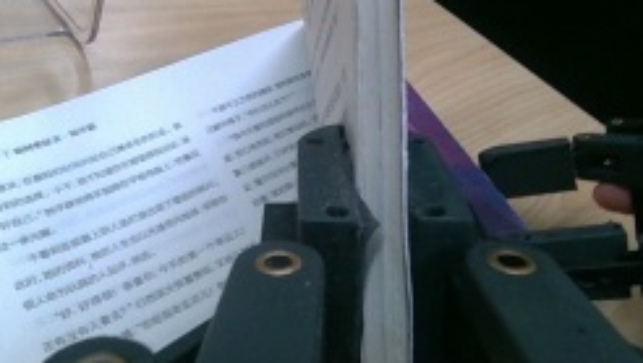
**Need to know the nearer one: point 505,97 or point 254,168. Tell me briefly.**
Point 254,168 is in front.

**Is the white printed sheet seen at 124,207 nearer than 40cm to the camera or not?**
yes

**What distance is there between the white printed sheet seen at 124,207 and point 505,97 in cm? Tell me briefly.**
The distance is about 27.5cm.

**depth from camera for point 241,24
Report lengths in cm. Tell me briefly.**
The depth is 32.9cm.

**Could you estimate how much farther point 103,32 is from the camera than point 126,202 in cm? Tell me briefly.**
Around 8.4cm, I think.

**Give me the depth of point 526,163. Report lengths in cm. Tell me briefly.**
25.7cm or so.

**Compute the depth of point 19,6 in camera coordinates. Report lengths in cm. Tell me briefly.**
It's about 27.0cm away.

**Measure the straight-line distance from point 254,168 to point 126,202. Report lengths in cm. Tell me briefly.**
Somewhere around 4.9cm.

